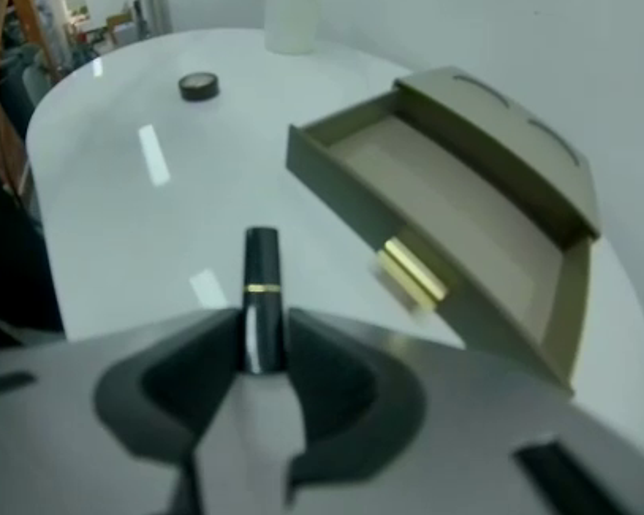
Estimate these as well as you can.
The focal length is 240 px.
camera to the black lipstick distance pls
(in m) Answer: 0.127 meters
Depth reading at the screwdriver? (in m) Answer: Not in this picture
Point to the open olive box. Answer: (462, 190)
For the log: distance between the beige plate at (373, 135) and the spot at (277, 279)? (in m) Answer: No beige plate visible
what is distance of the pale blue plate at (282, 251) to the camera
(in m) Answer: No pale blue plate in this image
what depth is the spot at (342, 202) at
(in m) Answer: 0.155 meters
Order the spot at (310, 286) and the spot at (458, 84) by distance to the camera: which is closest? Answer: The spot at (310, 286)
